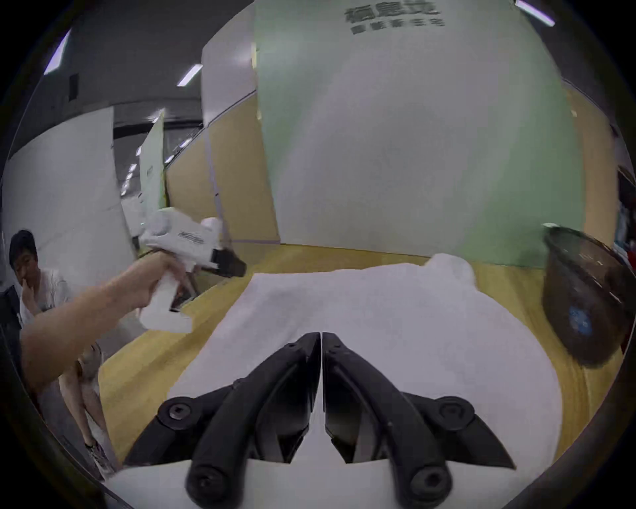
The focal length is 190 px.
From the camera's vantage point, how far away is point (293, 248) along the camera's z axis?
0.713 meters

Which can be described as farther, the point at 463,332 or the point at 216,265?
the point at 216,265

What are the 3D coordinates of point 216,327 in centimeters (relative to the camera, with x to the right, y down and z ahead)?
(-21.8, 15.5, 34.6)

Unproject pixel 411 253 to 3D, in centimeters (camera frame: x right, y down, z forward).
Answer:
(28.0, -0.4, 52.0)

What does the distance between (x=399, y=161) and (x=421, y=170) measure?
0.208 ft

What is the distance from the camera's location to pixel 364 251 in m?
0.590

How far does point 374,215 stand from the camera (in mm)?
535

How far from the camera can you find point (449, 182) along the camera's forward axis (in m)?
0.390

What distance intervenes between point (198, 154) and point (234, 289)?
35.78 inches

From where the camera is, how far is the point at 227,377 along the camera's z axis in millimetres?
231

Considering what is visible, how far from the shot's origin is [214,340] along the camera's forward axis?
31.2 cm

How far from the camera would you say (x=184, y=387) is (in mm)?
207

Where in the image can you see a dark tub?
[584, 303]

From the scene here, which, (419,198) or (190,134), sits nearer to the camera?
(419,198)

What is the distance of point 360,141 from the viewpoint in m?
0.464

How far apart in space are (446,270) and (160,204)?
223.6 centimetres

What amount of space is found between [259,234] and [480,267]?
2.751 ft

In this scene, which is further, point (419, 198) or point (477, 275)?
point (419, 198)
